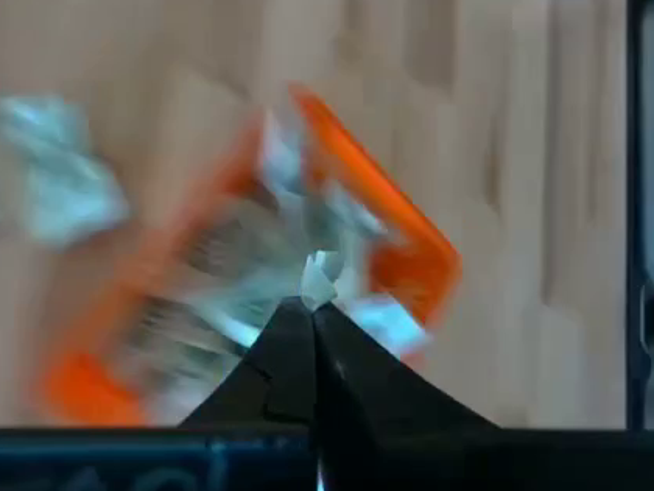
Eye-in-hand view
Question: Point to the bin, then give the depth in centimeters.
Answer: (390,236), 24.0 centimeters

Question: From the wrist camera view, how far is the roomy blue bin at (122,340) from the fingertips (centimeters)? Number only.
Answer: not in this picture

